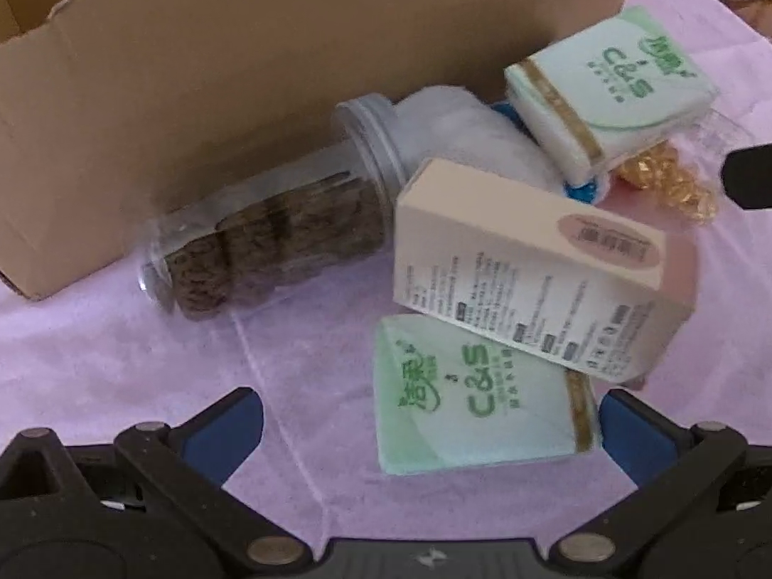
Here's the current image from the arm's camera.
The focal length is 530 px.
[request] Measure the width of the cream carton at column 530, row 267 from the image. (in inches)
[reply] 1.7in.
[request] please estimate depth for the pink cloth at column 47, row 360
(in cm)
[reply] 15.5cm.
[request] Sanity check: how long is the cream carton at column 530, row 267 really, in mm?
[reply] 76mm.
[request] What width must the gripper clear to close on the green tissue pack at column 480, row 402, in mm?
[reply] 37mm.
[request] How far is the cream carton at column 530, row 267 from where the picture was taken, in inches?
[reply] 4.9in.
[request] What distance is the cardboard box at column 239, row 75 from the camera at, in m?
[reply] 0.141m.
